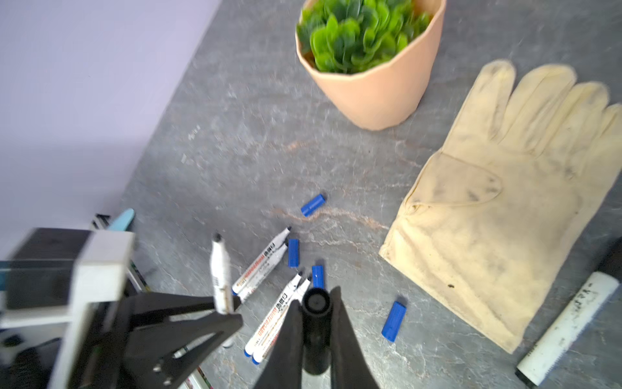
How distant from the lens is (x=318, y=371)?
0.294 ft

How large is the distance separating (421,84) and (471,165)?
9.5 centimetres

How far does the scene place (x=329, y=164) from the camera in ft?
1.02

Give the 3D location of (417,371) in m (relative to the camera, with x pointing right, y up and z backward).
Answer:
(0.100, -0.169, -0.213)

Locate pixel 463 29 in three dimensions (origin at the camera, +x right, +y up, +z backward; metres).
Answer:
(0.187, 0.187, -0.275)

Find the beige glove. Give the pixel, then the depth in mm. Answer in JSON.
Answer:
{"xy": [504, 202], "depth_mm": 211}

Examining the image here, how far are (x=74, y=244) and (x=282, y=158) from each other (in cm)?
25.3

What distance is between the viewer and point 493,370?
19.1 centimetres

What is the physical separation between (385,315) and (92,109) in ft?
2.20

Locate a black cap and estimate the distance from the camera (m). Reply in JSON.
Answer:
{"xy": [316, 323], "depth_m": 0.078}

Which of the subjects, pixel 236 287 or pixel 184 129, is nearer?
pixel 236 287

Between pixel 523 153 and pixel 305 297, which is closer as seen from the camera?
pixel 305 297

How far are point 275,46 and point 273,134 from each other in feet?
0.60

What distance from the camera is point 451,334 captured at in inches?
8.24

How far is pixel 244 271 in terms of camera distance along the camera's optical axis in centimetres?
32.8

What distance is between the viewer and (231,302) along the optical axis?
18.9 cm

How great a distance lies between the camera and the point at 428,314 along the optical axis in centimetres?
22.0

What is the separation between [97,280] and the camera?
0.12m

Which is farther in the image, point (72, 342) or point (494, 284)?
point (494, 284)
